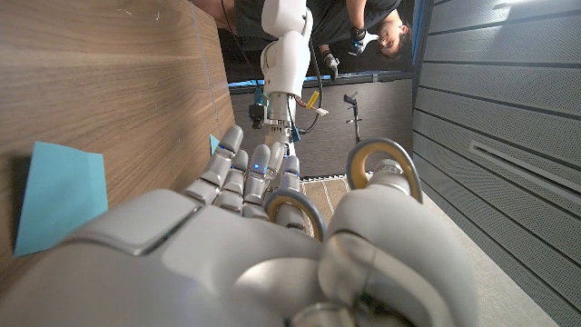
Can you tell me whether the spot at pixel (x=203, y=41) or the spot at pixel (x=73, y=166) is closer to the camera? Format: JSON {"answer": "spot at pixel (x=73, y=166)"}
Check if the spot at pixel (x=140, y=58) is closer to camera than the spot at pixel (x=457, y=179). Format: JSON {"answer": true}
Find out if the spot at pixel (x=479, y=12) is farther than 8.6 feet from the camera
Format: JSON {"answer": false}
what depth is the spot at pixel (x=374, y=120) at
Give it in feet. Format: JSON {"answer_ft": 6.8}
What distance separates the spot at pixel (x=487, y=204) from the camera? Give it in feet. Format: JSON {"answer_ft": 4.6}
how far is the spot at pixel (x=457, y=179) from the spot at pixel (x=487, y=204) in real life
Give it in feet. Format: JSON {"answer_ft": 0.9}
